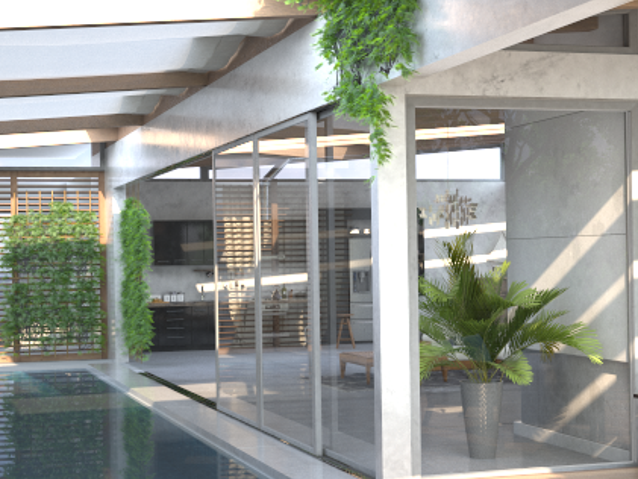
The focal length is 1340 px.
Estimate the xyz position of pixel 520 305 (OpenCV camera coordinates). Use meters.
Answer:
(1.42, 0.47, 9.46)

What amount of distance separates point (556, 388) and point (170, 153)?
26.3 feet

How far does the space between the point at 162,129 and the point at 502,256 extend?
325 inches

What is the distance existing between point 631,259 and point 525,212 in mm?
899

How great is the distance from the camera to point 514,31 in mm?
7019

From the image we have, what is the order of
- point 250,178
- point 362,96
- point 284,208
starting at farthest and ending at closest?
point 250,178 → point 284,208 → point 362,96

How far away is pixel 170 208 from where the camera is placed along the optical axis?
24.1 meters

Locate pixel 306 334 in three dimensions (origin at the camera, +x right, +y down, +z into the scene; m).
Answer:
(-0.10, 0.77, 10.85)

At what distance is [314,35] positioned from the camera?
9.62 meters

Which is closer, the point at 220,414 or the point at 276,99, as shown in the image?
the point at 276,99

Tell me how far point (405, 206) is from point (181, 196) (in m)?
15.3

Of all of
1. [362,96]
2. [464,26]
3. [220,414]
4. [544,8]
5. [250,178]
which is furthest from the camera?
[220,414]

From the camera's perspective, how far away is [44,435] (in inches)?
501

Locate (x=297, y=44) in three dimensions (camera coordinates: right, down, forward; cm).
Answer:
(-17, -158, 1095)

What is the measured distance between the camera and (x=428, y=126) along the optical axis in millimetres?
9289

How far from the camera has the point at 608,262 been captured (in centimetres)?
967

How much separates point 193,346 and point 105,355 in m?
2.01

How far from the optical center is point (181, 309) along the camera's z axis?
2350cm

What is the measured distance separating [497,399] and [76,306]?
528 inches

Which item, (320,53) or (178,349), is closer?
(320,53)

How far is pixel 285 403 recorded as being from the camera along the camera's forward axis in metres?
11.5

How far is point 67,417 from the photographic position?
14187 mm

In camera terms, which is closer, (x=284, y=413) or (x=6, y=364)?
(x=284, y=413)
